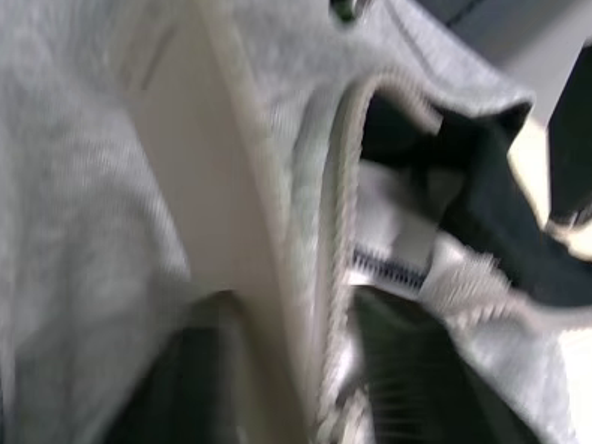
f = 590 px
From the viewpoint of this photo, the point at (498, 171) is 0.203 metres away.
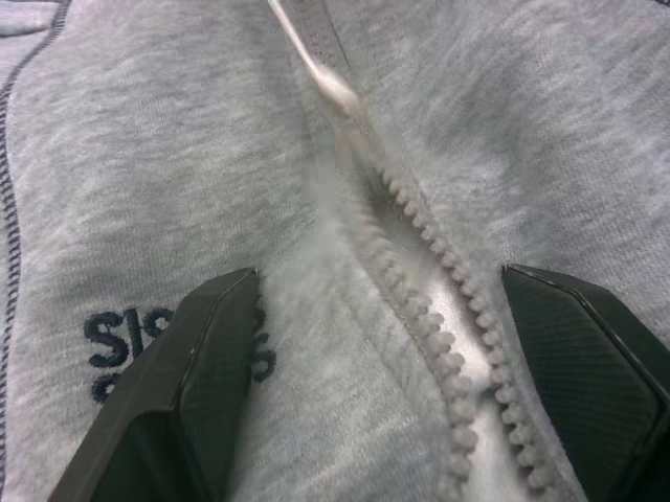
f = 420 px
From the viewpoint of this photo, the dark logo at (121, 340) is 0.091 metres away.
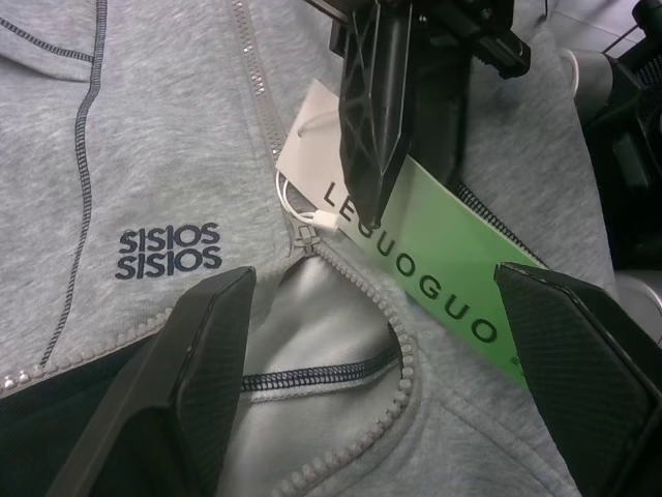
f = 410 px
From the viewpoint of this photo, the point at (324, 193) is 0.178 metres away.
